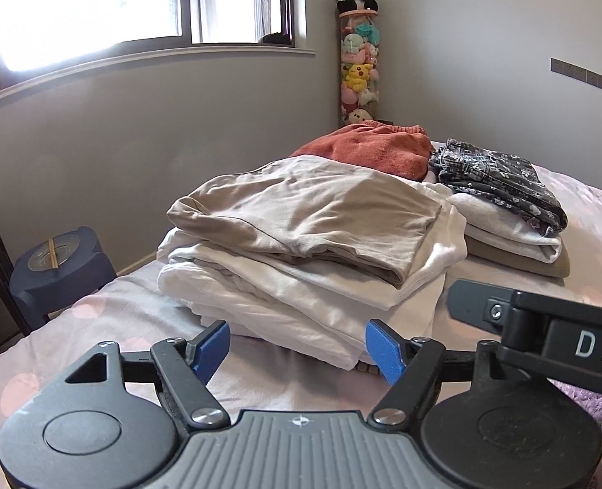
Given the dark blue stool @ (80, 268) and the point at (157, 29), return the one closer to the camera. The dark blue stool @ (80, 268).
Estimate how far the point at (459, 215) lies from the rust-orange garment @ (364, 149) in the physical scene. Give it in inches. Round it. 8 in.
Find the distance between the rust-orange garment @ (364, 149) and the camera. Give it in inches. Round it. 19 in.
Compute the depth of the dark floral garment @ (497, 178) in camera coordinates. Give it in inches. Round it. 15 in.
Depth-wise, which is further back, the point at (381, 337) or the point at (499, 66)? The point at (499, 66).
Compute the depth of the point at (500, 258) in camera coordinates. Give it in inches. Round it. 16 in.
